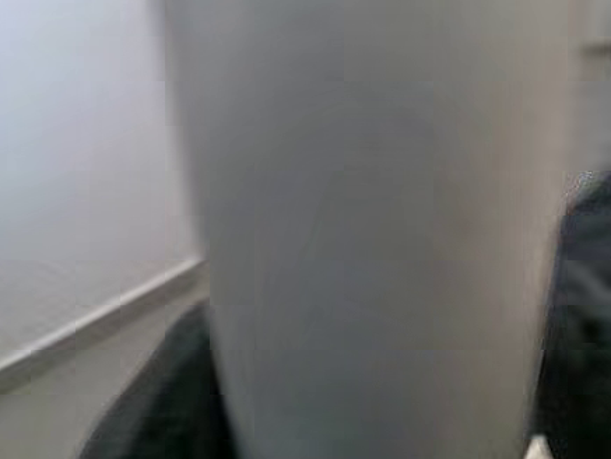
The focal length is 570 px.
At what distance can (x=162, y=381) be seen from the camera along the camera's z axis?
2.65 inches

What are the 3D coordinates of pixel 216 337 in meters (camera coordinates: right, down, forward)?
(-0.010, 0.013, 0.066)

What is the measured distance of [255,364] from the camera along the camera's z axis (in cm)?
6.2

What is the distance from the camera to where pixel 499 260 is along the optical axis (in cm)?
5.6

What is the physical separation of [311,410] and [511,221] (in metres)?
0.029

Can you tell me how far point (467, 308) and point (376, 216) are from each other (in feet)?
0.045

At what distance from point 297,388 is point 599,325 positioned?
0.038m

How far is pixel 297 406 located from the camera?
0.061 metres

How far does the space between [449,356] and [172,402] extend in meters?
0.032

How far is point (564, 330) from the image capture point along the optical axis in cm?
6.8

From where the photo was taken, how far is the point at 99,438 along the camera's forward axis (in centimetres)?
6.5

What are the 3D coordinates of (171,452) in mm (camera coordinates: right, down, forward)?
(-14, 24, 62)

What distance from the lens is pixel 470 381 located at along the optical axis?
60 mm

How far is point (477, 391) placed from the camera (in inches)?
2.42

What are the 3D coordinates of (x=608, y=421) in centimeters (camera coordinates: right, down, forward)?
(3.5, 2.2, 6.2)

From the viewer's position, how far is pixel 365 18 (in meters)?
0.055
